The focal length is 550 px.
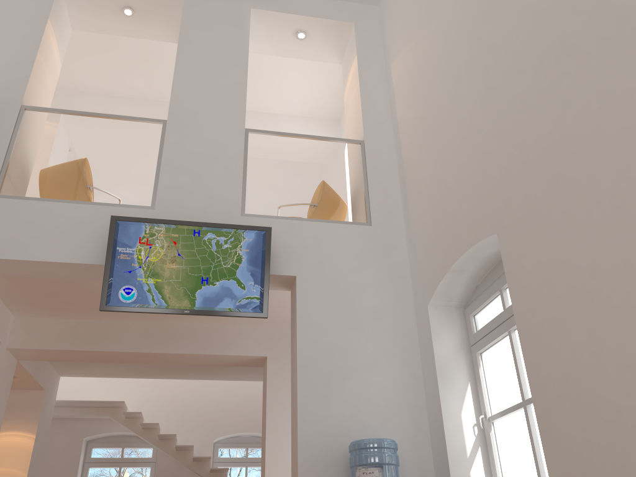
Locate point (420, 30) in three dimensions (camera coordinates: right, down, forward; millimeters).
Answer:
(1032, -2086, 5530)

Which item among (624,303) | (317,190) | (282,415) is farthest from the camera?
(282,415)

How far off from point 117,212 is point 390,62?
3562 millimetres

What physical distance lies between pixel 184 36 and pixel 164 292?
3.24 m

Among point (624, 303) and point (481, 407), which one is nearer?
point (624, 303)

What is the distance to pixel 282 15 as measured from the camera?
687 cm

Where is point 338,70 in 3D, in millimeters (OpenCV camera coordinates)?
(301, -2506, 8215)

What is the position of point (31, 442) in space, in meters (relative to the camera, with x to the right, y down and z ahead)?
(-4.16, 2.96, 7.99)

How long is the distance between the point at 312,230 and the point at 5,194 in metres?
2.80

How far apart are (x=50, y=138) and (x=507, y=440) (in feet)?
16.2

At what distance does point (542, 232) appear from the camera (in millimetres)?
3207

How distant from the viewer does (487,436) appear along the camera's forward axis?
170 inches

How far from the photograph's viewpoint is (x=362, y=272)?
5.24m

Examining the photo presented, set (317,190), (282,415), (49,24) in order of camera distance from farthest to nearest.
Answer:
1. (282,415)
2. (49,24)
3. (317,190)

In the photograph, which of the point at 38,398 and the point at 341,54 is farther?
the point at 38,398

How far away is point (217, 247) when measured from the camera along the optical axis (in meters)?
4.85

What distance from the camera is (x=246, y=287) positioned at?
15.8 ft

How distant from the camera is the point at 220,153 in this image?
5613 millimetres

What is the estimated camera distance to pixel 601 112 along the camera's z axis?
2773mm

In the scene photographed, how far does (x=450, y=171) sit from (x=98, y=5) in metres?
4.87

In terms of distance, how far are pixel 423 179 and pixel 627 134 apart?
8.59 feet

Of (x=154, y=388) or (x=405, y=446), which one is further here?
(x=154, y=388)

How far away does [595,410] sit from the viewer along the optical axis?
105 inches
